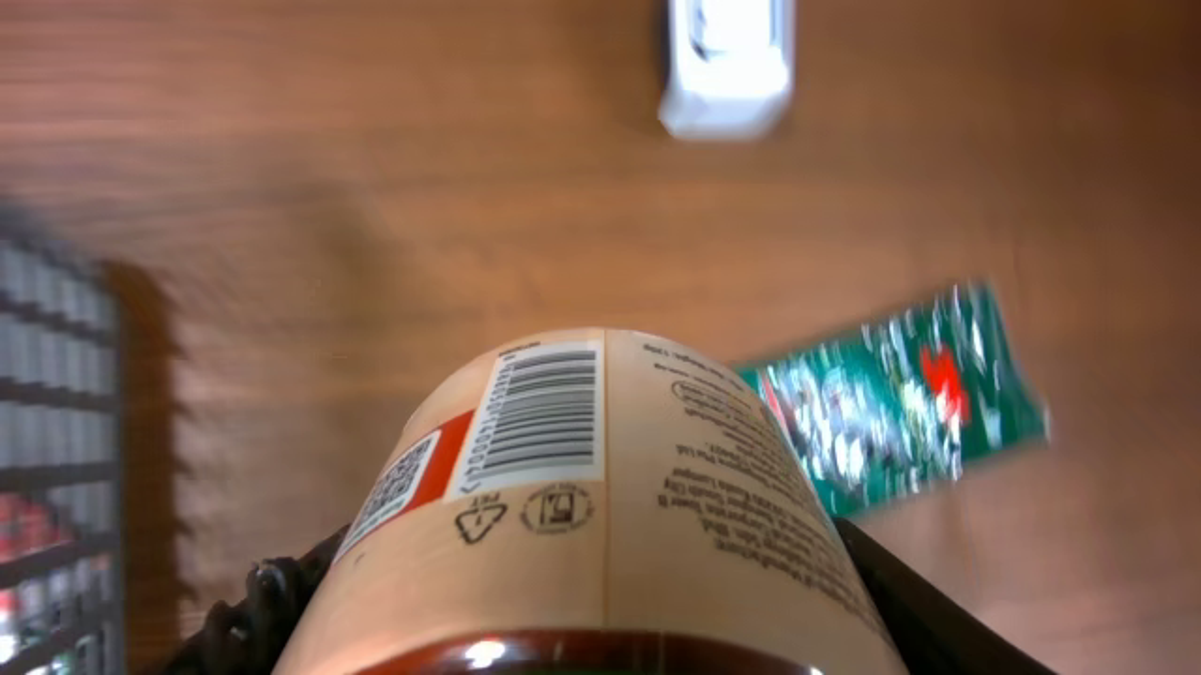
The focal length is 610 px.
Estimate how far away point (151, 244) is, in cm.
39.1
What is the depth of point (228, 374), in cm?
38.9
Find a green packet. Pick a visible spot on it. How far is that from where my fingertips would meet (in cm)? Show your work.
Where the fingertips would meet: at (598, 554), depth ≈ 9.5 cm
Green packet: at (903, 402), depth ≈ 49.2 cm
Ahead = object depth - fingertip depth = 49.2 - 9.5 = 39.7 cm
Right of the fingertips ≈ 24.3 cm
Down from the fingertips ≈ 1.8 cm
Distance = sqrt(ahead^2 + right^2 + down^2) = sqrt(39.7^2 + 24.3^2 + 1.8^2) = 46.6 cm
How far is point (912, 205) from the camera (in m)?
0.53
